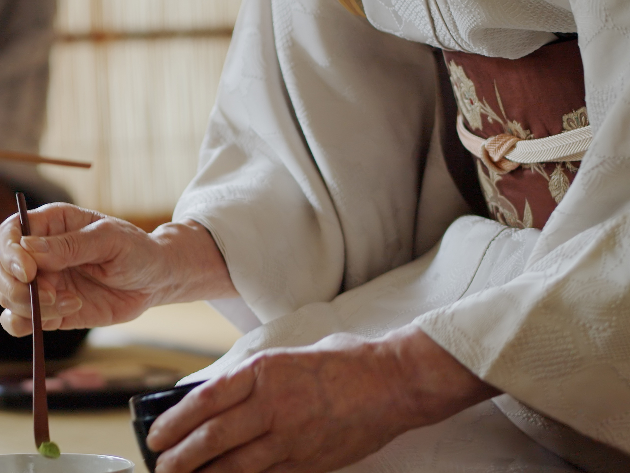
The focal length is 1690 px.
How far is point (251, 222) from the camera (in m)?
1.311
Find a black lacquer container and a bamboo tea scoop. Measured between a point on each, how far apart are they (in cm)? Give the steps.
Black lacquer container: at (152, 412), depth ≈ 102.9 cm
Bamboo tea scoop: at (38, 356), depth ≈ 112.2 cm
Difference across the image ≈ 7.9 cm
Depth difference = 112.2 − 102.9 = 9.3 cm
Straight-line distance = √(difference across the image² + depth difference²) = √(7.9² + 9.3²) = 12.2 cm
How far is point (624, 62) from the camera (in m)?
1.038
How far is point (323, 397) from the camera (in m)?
1.002
